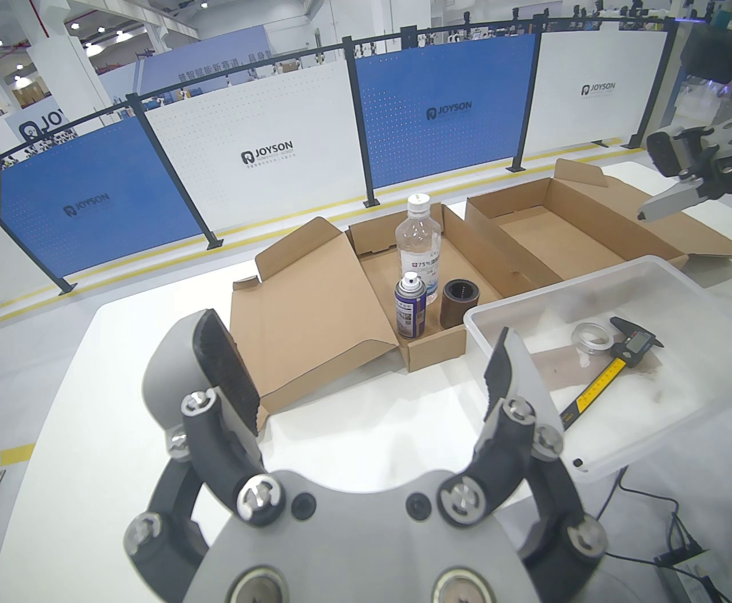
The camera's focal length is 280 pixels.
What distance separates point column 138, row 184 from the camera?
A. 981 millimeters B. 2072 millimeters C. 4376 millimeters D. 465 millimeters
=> B.
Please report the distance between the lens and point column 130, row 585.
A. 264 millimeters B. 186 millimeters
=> A.
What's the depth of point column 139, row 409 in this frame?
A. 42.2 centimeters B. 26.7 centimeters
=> A.
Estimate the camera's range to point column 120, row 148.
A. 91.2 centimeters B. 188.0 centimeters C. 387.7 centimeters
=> B.
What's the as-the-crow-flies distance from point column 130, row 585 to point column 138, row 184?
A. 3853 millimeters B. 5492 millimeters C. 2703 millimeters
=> C.
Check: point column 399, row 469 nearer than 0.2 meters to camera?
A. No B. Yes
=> A.
